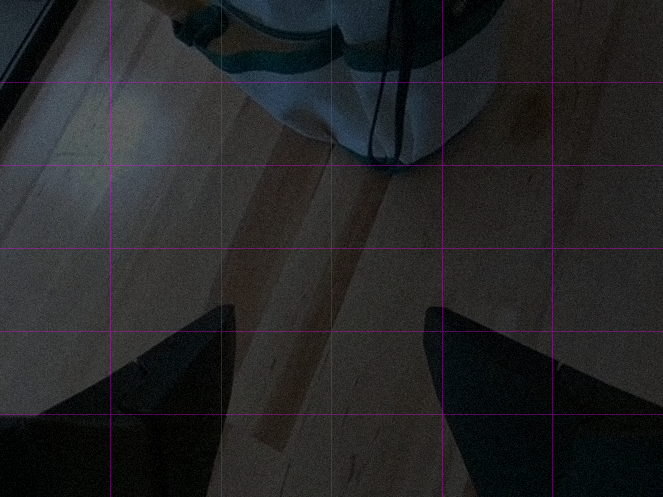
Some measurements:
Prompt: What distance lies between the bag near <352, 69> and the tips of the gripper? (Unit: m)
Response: roughly 0.129 meters

